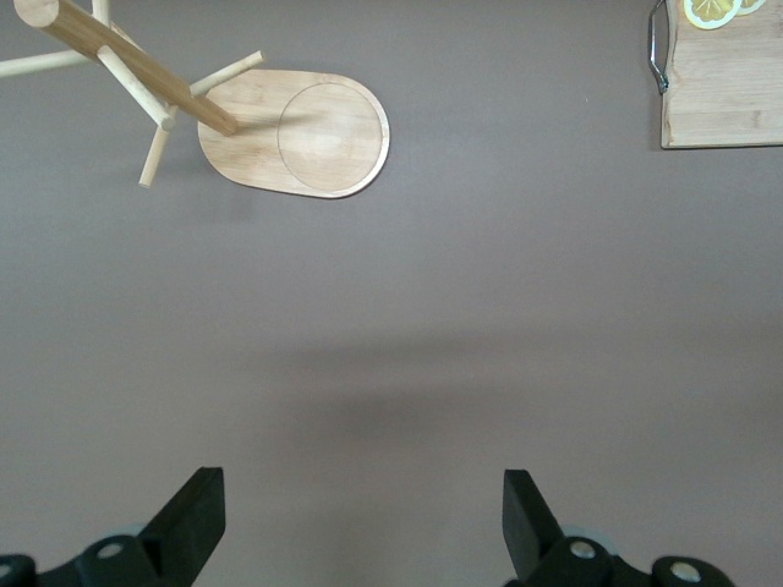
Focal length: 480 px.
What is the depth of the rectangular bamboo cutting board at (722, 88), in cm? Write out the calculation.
True size ≈ 12.4 cm
Endpoints: (722, 27), (722, 146)
Size in pixels = 146 − 27 = 119 px
Depth = focal length × true size ÷ size in pixels = 480 × 12.4 ÷ 119 = 50.0 cm
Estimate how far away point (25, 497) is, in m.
0.609
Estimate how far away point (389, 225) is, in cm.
56.0
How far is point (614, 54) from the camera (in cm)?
53.2
